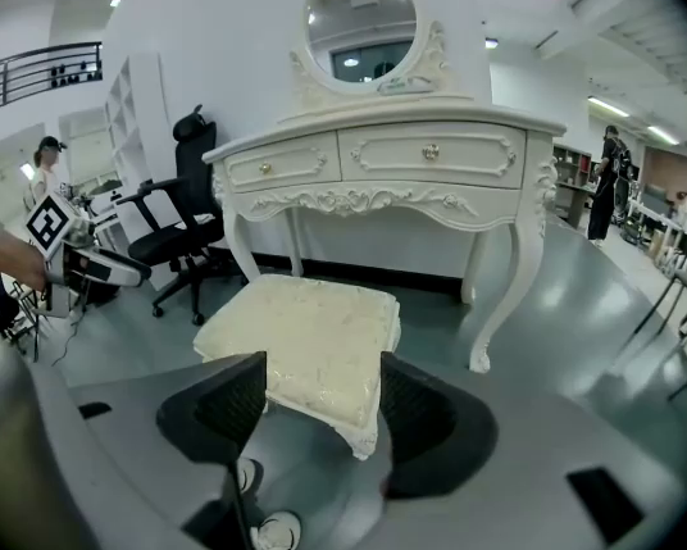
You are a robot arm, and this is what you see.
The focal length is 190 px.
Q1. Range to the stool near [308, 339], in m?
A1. Roughly 0.298 m from the viewpoint.

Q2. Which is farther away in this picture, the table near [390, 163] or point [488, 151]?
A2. My answer is the table near [390, 163].

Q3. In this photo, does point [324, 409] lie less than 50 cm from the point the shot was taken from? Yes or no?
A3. yes

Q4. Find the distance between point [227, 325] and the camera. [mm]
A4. Close to 328 mm.

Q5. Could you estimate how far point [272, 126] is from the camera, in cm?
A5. About 73.9 cm.

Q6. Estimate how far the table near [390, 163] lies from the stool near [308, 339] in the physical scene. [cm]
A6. Somewhere around 38.0 cm.

